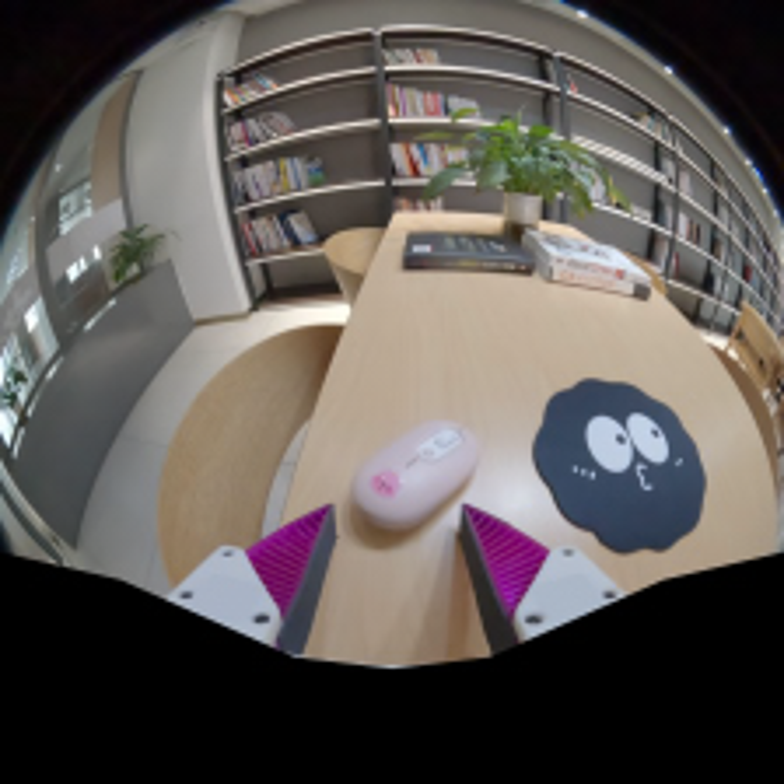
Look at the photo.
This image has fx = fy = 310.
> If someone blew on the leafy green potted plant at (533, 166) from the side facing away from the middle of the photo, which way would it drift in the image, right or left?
left
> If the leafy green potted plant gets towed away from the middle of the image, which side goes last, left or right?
left
